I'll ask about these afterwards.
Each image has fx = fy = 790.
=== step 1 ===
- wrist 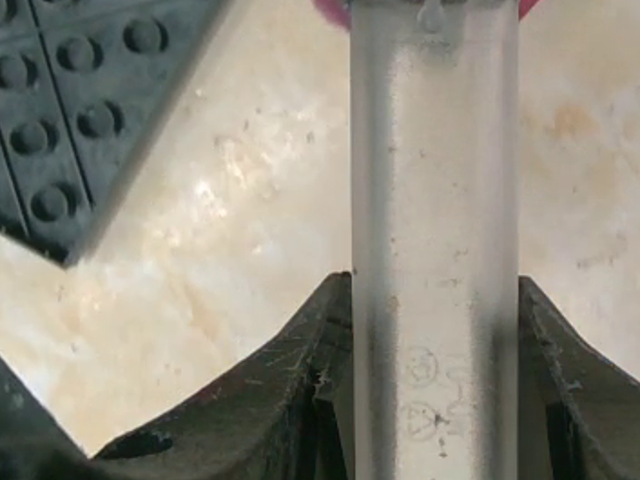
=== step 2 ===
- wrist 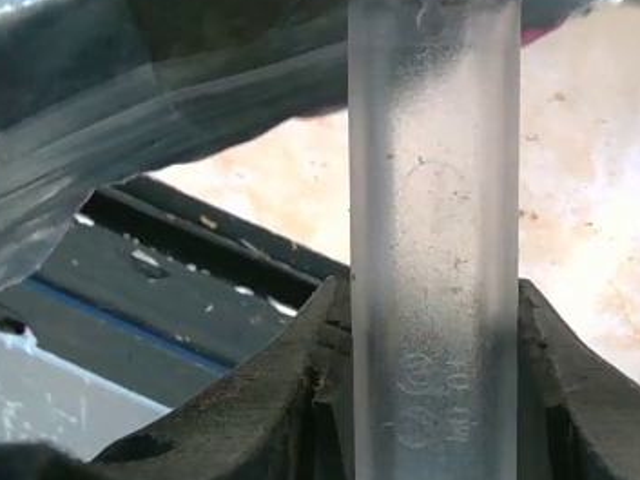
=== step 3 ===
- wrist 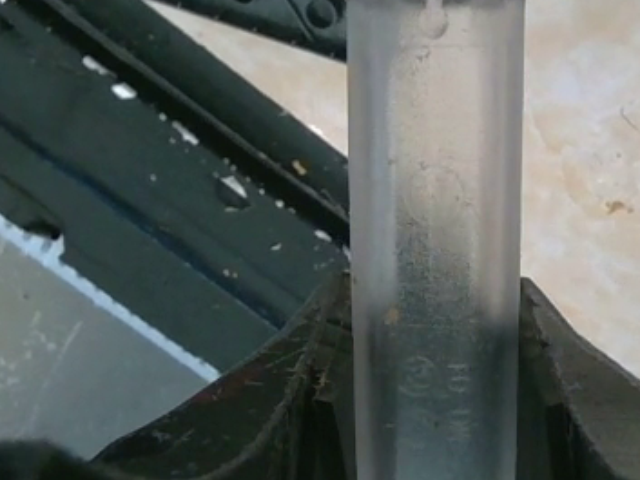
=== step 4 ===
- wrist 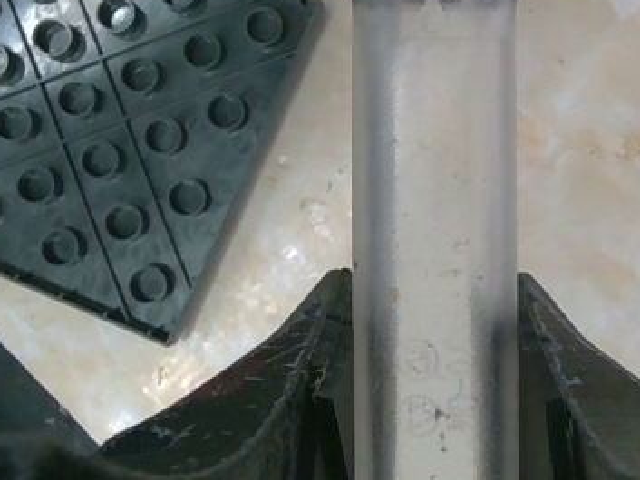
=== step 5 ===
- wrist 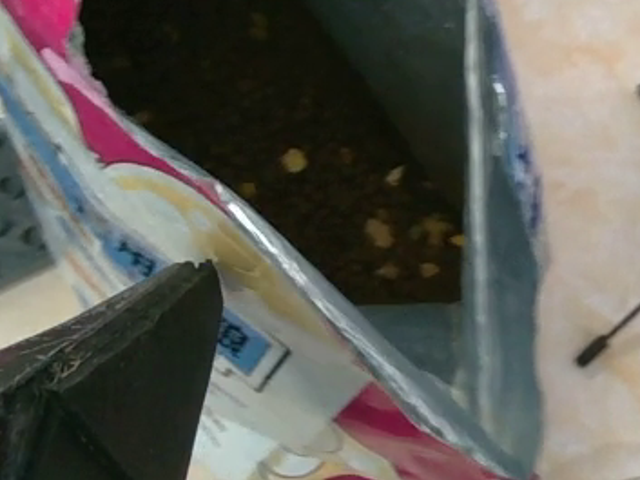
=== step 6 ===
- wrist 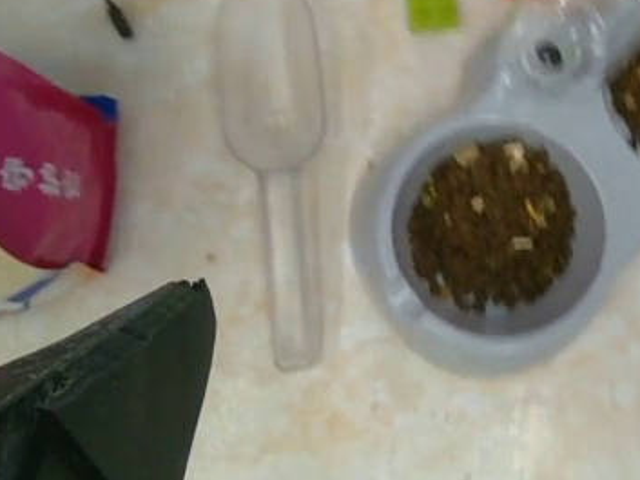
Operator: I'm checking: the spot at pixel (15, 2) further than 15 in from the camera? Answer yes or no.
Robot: Yes.
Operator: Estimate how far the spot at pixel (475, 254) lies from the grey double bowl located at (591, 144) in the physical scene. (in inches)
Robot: Roughly 3.7 in.
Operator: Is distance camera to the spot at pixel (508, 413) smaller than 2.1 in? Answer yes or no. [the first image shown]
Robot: No.
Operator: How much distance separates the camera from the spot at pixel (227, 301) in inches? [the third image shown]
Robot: Roughly 15.8 in.
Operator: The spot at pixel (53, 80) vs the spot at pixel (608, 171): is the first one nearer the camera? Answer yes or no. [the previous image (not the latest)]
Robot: Yes.
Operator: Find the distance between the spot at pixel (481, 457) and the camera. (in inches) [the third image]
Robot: Roughly 4.5 in.
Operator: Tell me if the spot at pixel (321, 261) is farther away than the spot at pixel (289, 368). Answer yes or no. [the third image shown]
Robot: Yes.
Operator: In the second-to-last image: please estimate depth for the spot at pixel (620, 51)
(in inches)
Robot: Roughly 19.7 in.
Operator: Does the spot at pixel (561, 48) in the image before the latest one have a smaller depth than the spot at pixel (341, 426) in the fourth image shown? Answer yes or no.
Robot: No.
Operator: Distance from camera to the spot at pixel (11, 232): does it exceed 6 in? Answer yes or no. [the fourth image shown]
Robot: Yes.
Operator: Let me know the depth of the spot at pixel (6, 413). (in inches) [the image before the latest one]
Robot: Roughly 3.5 in.
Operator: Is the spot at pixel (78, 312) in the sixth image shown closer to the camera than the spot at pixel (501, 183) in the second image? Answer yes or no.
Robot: No.
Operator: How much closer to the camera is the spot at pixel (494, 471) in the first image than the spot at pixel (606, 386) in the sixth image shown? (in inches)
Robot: 13.8 in.
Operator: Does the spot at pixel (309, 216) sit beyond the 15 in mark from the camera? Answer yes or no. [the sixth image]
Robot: Yes.
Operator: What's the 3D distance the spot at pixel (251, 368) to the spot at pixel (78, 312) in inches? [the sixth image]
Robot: Roughly 4.1 in.
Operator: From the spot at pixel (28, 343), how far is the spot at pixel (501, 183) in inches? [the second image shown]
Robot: Roughly 14.7 in.
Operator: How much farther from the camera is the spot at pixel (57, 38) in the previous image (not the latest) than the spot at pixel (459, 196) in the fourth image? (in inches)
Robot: 1.1 in.
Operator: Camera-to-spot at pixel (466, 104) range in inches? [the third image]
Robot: Roughly 4.1 in.
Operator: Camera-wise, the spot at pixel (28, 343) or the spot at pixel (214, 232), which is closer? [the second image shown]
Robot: The spot at pixel (214, 232).
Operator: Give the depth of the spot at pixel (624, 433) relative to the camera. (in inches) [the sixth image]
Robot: Roughly 18.1 in.
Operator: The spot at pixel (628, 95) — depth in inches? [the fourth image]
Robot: Roughly 10.5 in.
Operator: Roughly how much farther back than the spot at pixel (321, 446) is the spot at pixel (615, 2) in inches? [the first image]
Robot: Roughly 6.5 in.
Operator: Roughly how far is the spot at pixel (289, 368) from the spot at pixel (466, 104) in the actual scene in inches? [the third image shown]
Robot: Roughly 1.6 in.
